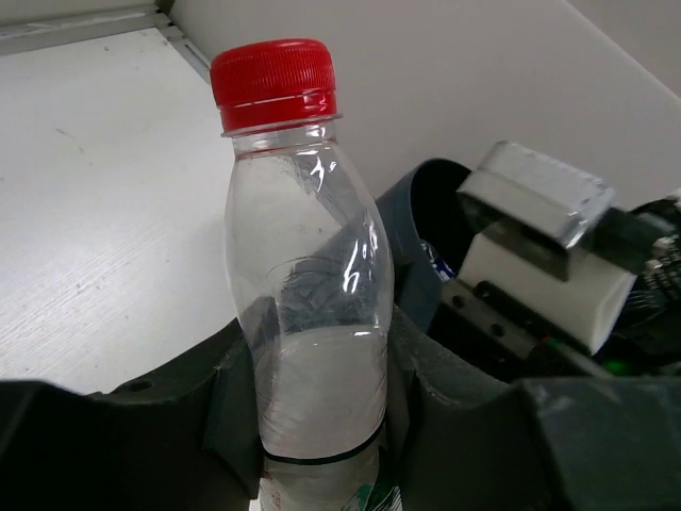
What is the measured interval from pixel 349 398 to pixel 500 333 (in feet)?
0.33

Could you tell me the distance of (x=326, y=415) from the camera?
0.10 m

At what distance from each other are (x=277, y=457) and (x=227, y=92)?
90 mm

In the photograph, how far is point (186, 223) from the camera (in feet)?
1.83

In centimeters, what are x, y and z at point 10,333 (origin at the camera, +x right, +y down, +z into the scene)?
(-31.8, 6.9, 39.3)

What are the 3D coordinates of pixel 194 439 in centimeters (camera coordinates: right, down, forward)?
(-2.3, 2.8, 6.5)

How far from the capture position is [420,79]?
0.65 m

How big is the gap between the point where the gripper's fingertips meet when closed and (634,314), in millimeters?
143

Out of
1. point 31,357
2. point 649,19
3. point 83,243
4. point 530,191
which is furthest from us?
point 649,19

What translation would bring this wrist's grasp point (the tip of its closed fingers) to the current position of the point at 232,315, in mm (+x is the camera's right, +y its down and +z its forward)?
(-137, 54, 386)

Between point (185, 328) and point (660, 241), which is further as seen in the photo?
point (185, 328)

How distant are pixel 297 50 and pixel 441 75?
0.61 meters

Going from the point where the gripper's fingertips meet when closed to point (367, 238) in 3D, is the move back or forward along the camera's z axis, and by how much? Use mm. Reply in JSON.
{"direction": "back", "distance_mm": 45}

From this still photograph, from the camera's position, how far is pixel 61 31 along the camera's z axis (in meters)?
0.58

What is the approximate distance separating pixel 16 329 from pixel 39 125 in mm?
258

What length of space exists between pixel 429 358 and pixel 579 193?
7.9 centimetres

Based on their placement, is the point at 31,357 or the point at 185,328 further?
the point at 185,328

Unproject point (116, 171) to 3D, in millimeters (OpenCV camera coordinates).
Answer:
(-291, -115, 530)

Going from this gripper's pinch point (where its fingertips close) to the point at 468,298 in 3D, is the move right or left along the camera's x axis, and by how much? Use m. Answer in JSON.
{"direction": "right", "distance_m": 0.061}

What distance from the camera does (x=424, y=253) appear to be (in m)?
0.39

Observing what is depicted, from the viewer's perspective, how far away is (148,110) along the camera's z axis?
1.975ft

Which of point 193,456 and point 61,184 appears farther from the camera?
point 61,184

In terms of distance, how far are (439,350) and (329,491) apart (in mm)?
48

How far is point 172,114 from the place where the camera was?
2.048ft

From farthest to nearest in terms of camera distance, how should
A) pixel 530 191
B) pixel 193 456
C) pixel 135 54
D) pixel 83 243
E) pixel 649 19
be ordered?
pixel 135 54
pixel 649 19
pixel 83 243
pixel 530 191
pixel 193 456

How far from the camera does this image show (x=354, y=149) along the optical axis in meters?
0.75

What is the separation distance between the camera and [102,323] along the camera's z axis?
0.44 m
